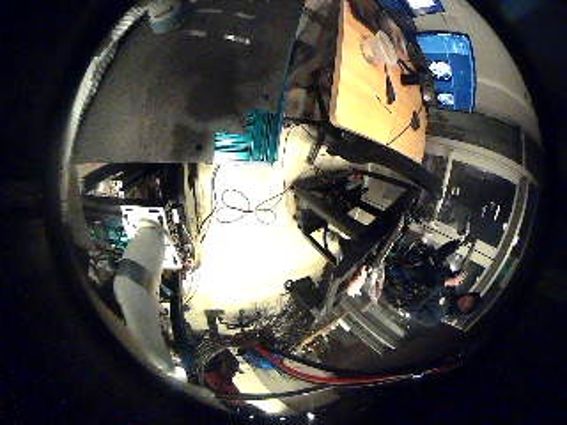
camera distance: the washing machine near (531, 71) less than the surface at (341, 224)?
washing machine not found
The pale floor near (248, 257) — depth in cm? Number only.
118.2
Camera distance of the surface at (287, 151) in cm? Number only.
112.5
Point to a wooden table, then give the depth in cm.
(371, 87), 34.0 centimetres
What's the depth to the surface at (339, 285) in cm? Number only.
39.7
